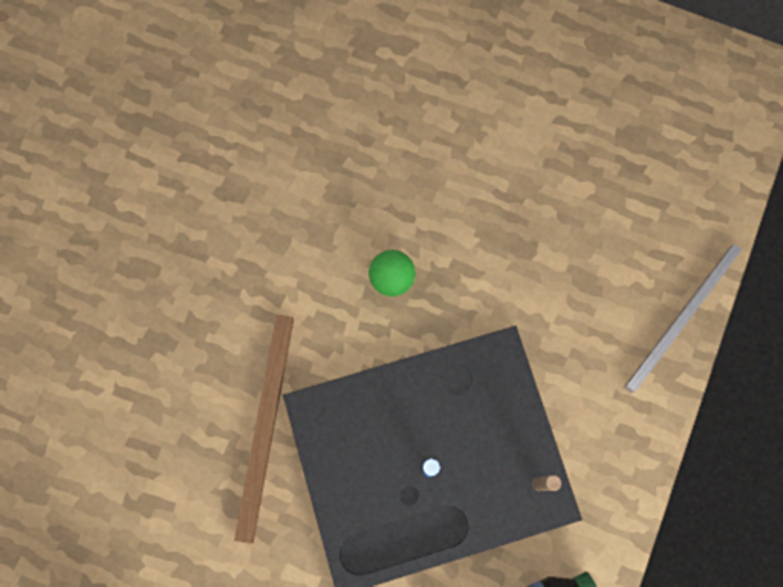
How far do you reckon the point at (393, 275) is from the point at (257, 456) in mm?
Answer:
197
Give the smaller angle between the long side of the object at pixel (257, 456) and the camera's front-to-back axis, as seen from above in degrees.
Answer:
8
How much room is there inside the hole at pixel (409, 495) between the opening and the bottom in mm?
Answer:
6
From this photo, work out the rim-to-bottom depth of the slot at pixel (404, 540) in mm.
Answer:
14
